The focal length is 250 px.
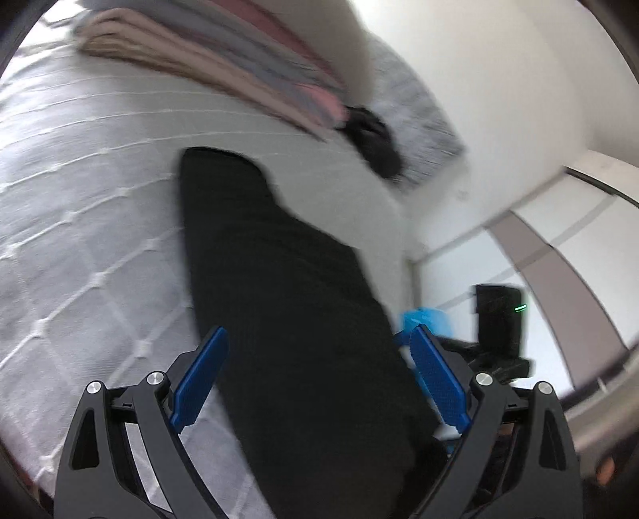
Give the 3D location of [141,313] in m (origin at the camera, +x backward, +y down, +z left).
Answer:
(-0.172, 0.044, 0.154)

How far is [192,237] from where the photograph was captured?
211 millimetres

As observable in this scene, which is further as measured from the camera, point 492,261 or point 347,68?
point 492,261

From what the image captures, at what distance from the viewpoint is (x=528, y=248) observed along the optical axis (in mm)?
1293

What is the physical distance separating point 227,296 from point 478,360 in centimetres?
23.2

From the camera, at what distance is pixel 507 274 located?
1.33 meters

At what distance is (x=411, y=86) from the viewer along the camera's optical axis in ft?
4.59

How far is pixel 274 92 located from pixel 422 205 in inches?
69.92

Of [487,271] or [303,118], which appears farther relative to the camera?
[487,271]

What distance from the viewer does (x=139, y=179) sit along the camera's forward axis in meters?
0.22

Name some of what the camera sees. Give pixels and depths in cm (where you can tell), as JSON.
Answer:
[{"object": "grey pillow", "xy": [419, 120], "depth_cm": 152.1}, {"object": "black garment", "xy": [288, 304]}, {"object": "white quilted bed", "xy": [80, 192]}]

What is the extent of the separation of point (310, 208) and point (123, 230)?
0.37 metres

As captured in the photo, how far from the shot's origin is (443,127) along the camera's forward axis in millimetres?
1500

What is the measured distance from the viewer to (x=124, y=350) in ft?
0.47

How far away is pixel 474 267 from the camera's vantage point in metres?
1.68

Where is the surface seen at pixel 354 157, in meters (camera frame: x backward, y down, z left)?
(-1.127, -0.513, -0.180)

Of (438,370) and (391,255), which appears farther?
(391,255)

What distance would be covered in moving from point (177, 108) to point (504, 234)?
219.6 cm
